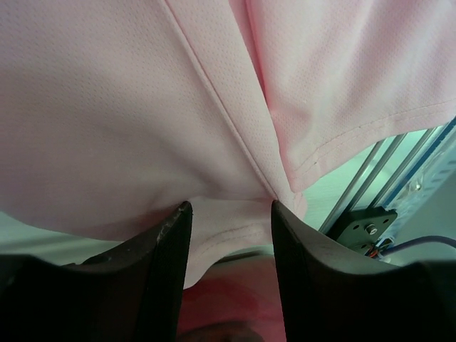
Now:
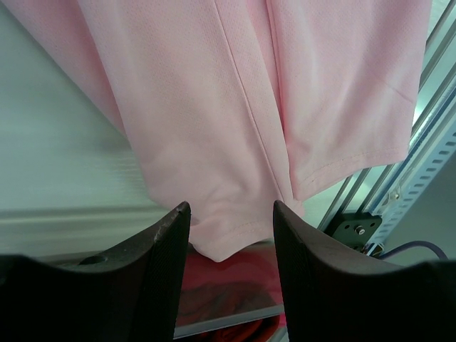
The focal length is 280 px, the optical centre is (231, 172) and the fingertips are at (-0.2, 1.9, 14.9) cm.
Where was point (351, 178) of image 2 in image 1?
[365, 169]
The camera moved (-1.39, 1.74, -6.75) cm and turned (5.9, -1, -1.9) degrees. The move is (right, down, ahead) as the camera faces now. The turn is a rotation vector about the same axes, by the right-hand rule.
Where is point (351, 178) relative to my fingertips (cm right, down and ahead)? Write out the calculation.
Same point in image 1: (365, 169)
Lens distortion: small
With the camera's turn undone = (365, 169) rotated by (-5.9, 1, 1.9) degrees = (371, 203)
Disparity in y = 203 - 178 = 25 px
Pixels from centre = 203 - 172 = 31 px
Depth = (focal length × move down - pixels from centre × move ahead) / disparity = (280 × 1.74 - 31 × (-6.75)) / 25 = (487.2 - (-209.25)) / 25 = 696.45 / 25 = 27.9 cm
Right of the camera = (x - centre x) × depth / focal length = (351 - 231) × 27.9 / 280 = 12.0 cm
Down from the camera = (y - centre y) × depth / focal length = (178 - 172) × 27.9 / 280 = 0.6 cm
From the fingertips = (right, down, depth) - fingertips = (12.0, 0.6, 27.9) - (-0.2, 1.9, 14.9) = (12.2, -1.3, 13.0) cm
Between the fingers? no
